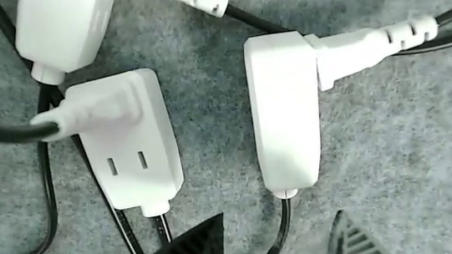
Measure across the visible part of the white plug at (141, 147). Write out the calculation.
Real span ≈ 5.1 cm
Endpoints: (79, 84), (180, 187)
Span in pixels = √((180 - 79)² + (187 - 84)²) = 144 px
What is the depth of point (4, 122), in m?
0.15
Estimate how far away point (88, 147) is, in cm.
13.5
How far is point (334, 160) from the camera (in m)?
0.15
